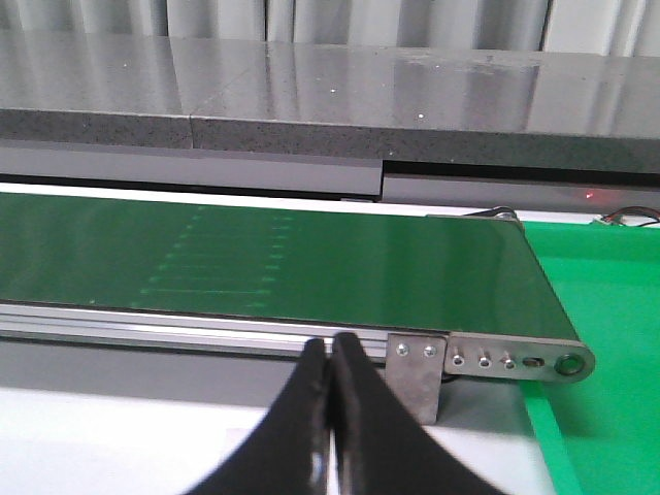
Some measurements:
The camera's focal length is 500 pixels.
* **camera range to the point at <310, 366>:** 9.7 centimetres
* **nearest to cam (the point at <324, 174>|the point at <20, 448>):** the point at <20, 448>
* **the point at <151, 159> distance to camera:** 58.5 centimetres
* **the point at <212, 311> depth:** 30.4 centimetres
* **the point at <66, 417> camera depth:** 31.7 centimetres
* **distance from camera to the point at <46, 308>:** 30.6 centimetres
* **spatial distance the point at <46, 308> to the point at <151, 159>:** 31.1 centimetres
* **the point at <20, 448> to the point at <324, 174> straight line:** 38.3 centimetres
